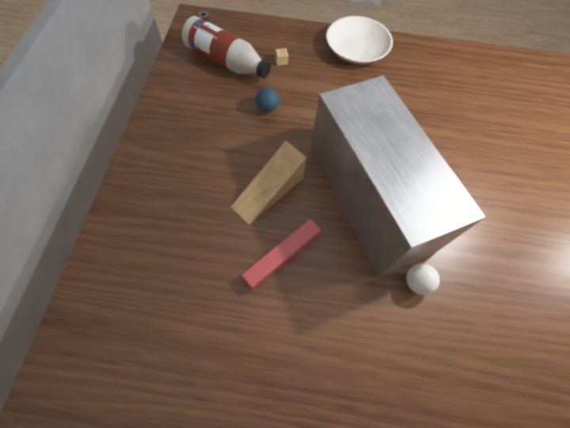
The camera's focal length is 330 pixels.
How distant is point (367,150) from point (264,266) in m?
roughly 0.212 meters
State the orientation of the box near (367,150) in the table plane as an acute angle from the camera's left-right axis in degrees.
roughly 68°
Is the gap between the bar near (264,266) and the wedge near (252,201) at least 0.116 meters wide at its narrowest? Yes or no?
no
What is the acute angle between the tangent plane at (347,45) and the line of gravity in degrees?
roughly 90°
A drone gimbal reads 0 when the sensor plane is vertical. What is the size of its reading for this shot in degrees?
roughly 65°
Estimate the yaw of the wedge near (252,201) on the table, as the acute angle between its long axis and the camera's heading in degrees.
roughly 41°
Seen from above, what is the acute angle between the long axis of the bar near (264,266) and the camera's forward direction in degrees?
roughly 44°
